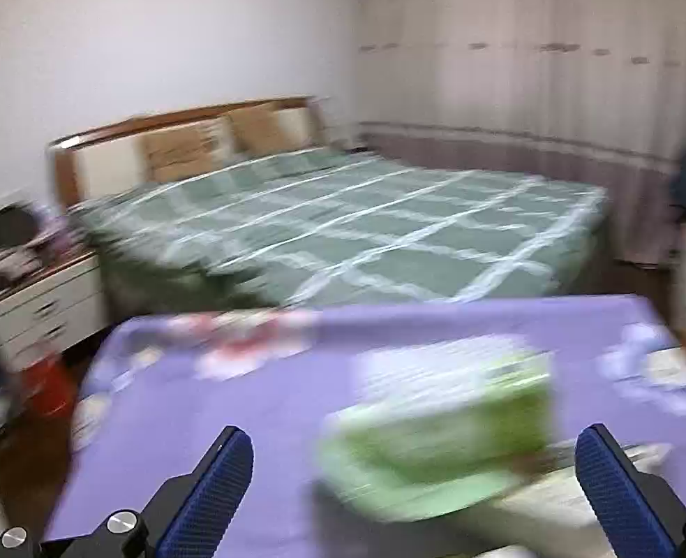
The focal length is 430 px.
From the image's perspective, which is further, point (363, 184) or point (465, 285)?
point (363, 184)

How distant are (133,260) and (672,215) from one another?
290.2 cm

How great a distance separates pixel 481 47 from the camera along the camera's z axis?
2.71 m

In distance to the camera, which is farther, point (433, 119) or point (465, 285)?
point (433, 119)

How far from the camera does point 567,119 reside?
2.50 metres

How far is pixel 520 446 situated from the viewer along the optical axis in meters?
0.21

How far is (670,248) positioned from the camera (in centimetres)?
222.8

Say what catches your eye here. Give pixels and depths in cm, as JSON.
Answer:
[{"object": "green-and-white tissue pack", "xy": [448, 424], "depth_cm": 22.7}, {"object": "white nightstand", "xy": [43, 306], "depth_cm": 152.0}, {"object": "purple cloth-covered table", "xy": [218, 410], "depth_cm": 35.9}, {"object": "green checked cover", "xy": [343, 222], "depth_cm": 147.9}]

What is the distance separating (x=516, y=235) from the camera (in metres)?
1.22

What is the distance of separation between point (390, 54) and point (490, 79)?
872 millimetres

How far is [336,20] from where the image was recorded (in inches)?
118.17

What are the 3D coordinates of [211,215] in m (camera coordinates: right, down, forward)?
(-0.543, -0.265, 1.702)

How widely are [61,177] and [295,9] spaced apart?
6.500 ft

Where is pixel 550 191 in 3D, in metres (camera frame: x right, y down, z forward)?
(0.960, -0.430, 1.823)

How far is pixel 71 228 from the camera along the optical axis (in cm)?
177.7

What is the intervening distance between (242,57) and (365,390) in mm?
2783

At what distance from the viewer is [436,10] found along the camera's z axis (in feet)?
9.18

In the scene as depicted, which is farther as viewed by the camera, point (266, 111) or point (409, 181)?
point (266, 111)
